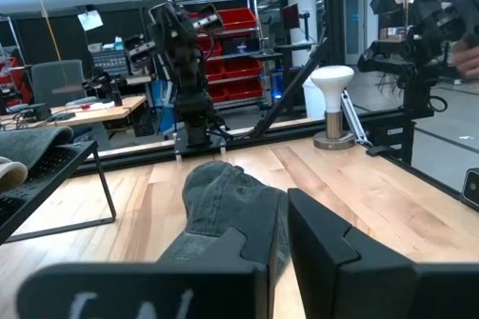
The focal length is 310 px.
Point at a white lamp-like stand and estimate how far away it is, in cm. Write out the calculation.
Position in the image: (330, 77)
Endpoints: (332, 66), (332, 149)
Size in the image = 149 - 66 = 83 px
True size ≈ 18.2 cm
Depth = focal length * true size / size in the image = 310 * 18.2 / 83 = 68.0 cm
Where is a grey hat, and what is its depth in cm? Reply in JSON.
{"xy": [21, 146], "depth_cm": 34.4}
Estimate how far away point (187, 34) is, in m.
0.542
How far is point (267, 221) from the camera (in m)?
0.078
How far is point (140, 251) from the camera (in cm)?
41.6
